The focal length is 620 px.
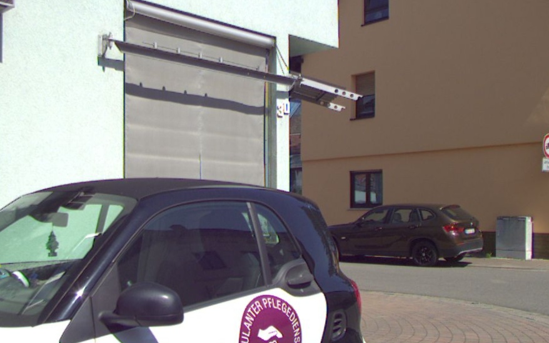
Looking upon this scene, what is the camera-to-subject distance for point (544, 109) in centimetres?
1746

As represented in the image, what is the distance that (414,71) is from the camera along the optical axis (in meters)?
20.1

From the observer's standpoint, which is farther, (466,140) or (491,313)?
(466,140)

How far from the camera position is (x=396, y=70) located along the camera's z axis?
2055cm

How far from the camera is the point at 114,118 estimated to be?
20.7 feet

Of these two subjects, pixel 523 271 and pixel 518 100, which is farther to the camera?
pixel 518 100

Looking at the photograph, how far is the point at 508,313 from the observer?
856 centimetres

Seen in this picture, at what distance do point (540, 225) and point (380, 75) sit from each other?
259 inches

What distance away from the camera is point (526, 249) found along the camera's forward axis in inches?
683

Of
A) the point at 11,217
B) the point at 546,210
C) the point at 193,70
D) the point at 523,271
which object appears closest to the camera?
the point at 11,217

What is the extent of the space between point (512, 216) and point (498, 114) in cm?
274

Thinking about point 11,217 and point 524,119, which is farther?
point 524,119

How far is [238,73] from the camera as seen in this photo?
791cm

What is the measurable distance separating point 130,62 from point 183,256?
3626 millimetres

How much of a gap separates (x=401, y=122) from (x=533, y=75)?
3977 mm

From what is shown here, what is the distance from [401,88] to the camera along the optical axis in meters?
20.4

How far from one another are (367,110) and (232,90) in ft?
59.5

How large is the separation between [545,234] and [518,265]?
2217 mm

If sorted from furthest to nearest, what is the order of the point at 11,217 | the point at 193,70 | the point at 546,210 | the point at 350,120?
the point at 350,120, the point at 546,210, the point at 193,70, the point at 11,217

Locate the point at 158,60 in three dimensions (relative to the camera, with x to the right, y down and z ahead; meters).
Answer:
(-1.32, -1.20, 6.94)

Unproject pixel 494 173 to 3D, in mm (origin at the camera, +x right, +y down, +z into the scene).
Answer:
(5928, 91, 18375)

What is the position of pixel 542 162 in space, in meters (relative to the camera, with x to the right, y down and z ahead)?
(6.81, -0.19, 17.55)

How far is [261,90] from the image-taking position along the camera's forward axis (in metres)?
8.26
